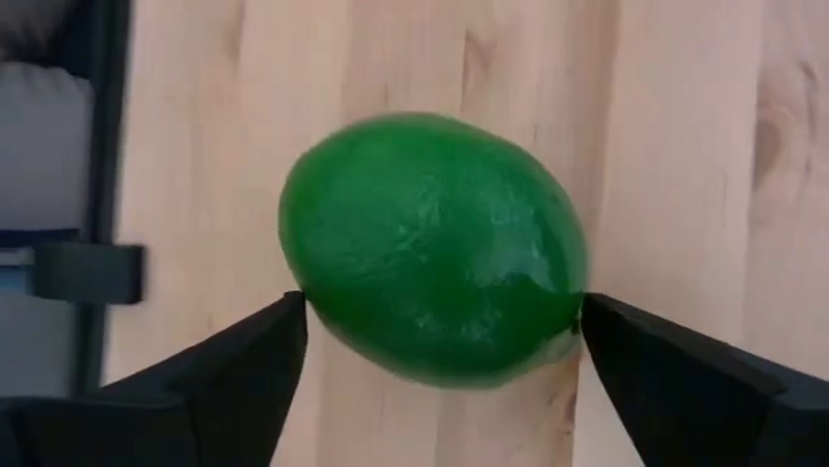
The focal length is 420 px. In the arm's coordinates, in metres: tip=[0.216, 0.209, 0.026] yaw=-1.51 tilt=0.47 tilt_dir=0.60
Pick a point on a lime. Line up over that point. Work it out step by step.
Lime: pixel (433, 239)
Where the gripper would land: (452, 308)
Offset right in the picture ≈ 0.000 m
Offset up in the picture ≈ 0.017 m
Picture right, in the arm's axes = (cos(yaw), sin(yaw)) = (cos(-1.51), sin(-1.51)) = (0.061, -0.998)
Picture up, in the arm's axes = (-sin(yaw), cos(yaw)) = (0.998, 0.061)
Move = offset right · picture right + offset up · picture up = 0.000 · (0.061, -0.998) + 0.017 · (0.998, 0.061) = (0.017, 0.001) m
New position = tip + move = (0.216, 0.209) + (0.017, 0.001) = (0.233, 0.210) m
Length of the move = √(0.017² + 0.001²) = 0.017 m
Lined up to begin with (within 0.02 m)? 0.017 < 0.02, so yes
